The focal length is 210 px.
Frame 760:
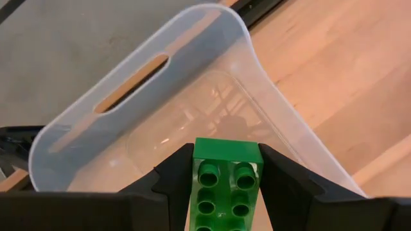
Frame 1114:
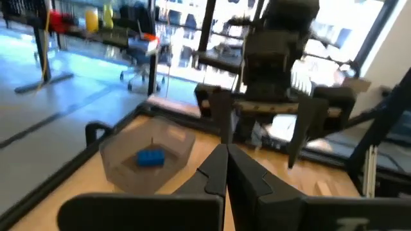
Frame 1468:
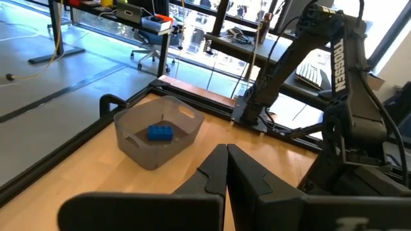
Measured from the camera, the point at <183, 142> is 21.4 inches away.
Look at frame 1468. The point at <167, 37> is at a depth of 91.8 inches.
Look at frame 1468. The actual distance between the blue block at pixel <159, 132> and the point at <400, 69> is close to 146.0 inches.
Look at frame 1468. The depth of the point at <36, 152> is 61.5 inches.
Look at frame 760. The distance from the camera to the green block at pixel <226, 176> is 3.5 inches.
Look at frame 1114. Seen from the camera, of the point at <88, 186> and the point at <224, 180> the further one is the point at <88, 186>.
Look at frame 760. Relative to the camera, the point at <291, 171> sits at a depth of 2.9 inches.
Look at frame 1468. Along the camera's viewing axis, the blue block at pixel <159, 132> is 22.0 inches out.
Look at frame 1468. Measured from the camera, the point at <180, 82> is 34.5 inches away.
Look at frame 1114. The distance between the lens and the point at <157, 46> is 86.9 inches.
